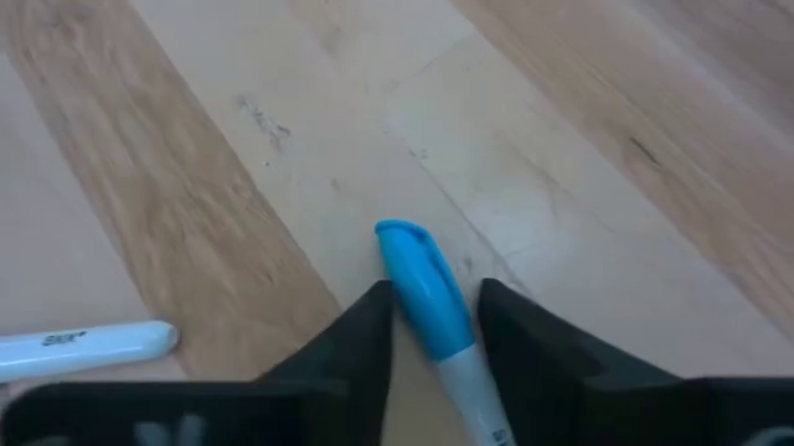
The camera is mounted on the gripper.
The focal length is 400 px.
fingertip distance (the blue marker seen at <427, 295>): 2 centimetres
